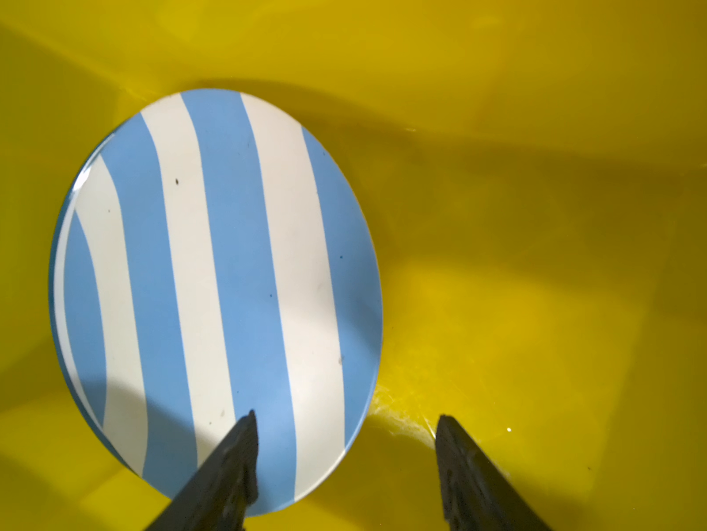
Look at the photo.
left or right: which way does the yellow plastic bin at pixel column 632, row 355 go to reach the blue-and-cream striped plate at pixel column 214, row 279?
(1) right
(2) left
(2) left
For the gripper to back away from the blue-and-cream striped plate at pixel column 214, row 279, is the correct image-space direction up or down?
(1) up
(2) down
(2) down
